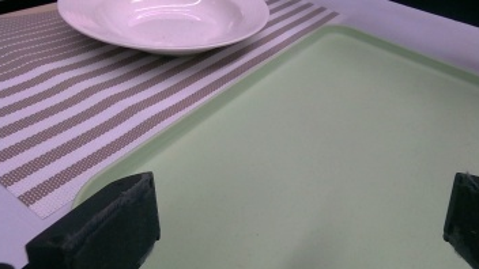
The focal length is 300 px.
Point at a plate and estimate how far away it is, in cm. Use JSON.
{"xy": [173, 27], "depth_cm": 33.5}
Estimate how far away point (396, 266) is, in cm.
17.7
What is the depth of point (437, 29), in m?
0.452
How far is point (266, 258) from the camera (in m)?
0.170
